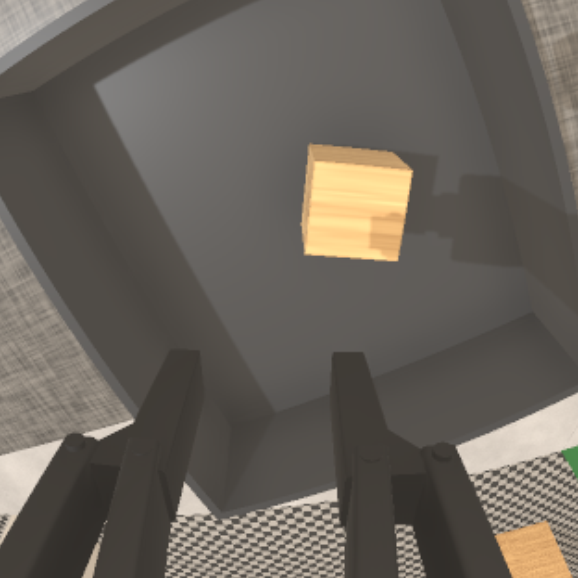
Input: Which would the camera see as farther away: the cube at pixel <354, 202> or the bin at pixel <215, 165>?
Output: My answer is the bin.
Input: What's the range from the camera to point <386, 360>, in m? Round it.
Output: It's 0.36 metres away.
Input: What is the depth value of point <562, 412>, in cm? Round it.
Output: 40 centimetres, roughly.
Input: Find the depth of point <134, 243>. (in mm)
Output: Approximately 316 millimetres.
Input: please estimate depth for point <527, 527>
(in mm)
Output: Looks like 1688 millimetres.
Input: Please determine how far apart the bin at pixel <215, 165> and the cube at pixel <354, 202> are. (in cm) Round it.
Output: They're about 9 centimetres apart.
